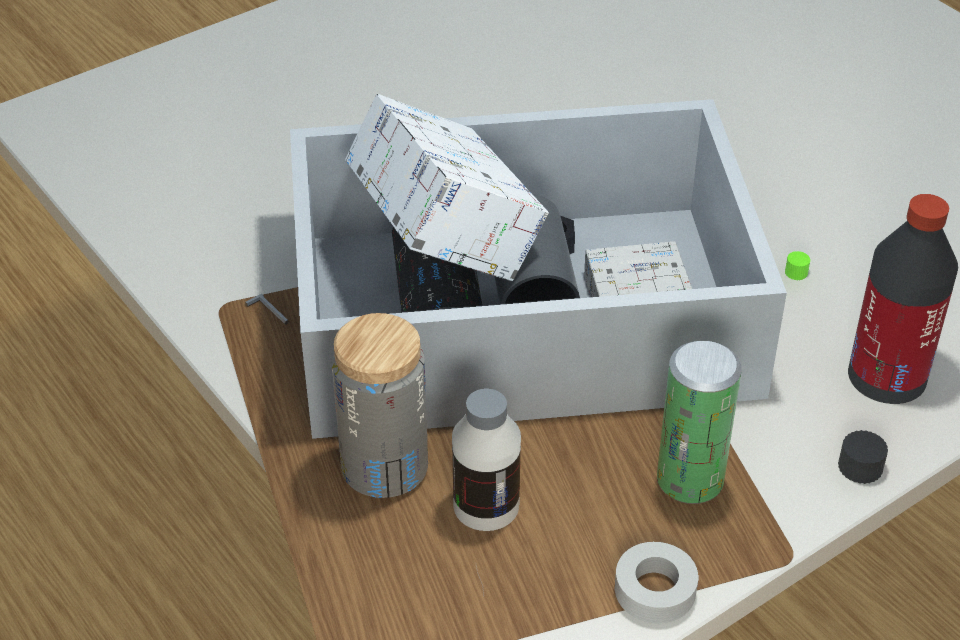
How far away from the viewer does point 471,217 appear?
4.112 feet

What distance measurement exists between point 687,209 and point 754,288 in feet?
0.873

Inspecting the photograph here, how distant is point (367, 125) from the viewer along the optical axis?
4.474 feet

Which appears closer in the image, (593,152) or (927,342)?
(927,342)

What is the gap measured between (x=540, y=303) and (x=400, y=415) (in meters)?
0.145

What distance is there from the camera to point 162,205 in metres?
1.523

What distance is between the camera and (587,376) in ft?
4.238

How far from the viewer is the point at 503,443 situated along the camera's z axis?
3.868 feet

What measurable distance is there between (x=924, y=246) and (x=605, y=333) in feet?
0.836

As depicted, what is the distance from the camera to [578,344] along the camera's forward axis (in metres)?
1.265

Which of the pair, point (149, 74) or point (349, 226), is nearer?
point (349, 226)

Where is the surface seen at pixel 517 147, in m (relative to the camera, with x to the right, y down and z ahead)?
(0.034, -0.155, 1.436)

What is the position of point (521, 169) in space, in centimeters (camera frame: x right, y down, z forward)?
(3.8, -13.7, 145.4)

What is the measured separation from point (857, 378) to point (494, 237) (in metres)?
0.332

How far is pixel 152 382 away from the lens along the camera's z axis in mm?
2423

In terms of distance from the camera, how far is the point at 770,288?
1.257m
